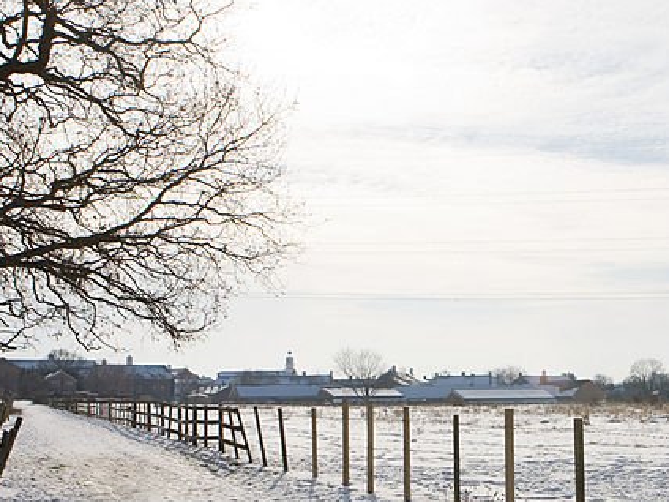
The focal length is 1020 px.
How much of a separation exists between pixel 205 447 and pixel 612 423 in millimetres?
18721

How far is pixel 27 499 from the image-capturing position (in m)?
15.8

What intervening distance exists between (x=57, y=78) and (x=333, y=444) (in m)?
17.7

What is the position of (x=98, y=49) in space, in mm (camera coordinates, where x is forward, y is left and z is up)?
(17652, 3705, 3226)

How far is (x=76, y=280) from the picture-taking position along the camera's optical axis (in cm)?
1753

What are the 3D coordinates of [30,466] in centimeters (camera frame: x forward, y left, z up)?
(2215, 608, -444)

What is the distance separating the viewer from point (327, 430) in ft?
144

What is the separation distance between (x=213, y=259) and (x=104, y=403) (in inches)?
1945

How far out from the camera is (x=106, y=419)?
57.9 meters

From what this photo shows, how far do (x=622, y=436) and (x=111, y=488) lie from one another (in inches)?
761

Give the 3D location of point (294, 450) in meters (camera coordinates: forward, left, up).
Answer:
(29.96, 1.09, -5.78)

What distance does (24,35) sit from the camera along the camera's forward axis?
17.5 meters

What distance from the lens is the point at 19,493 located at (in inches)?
653

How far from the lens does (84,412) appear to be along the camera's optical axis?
232 feet

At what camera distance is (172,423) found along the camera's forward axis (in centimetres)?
3819

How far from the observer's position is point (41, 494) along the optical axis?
16.6 metres

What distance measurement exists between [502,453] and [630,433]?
9602 millimetres
